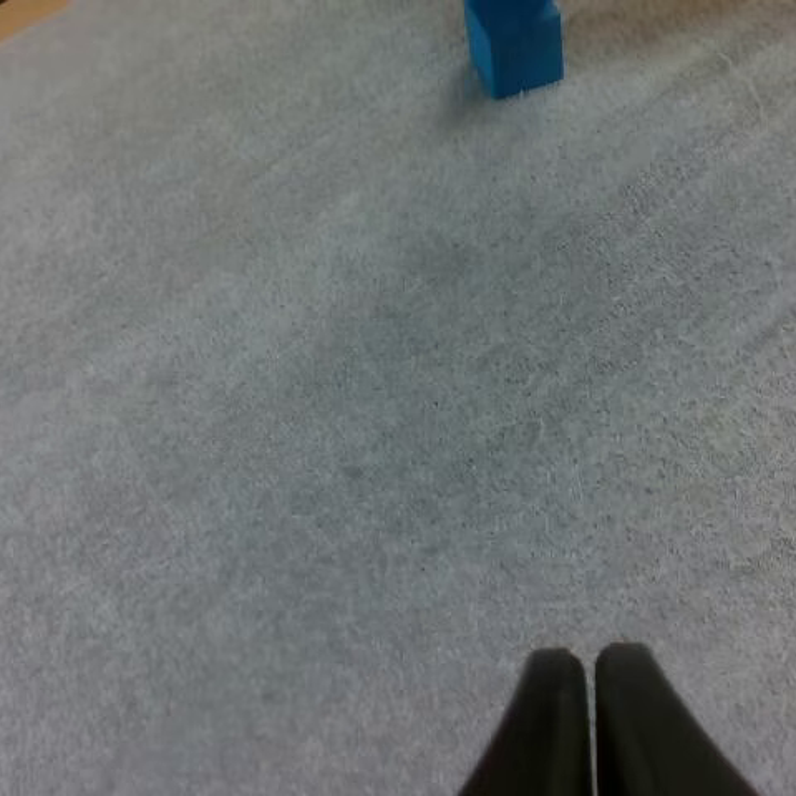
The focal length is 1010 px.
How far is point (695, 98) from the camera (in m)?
0.52
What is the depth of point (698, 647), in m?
0.37
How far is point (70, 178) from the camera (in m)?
0.52
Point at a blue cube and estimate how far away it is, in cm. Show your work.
Location: (514, 45)
Opposite edges: (470, 49), (563, 49)
Size in pixels = 563 - 470 = 93 px
Actual size ≈ 4.9 cm
Depth = focal length * actual size / size in pixels = 1010 * 4.9 / 93 = 53.2 cm
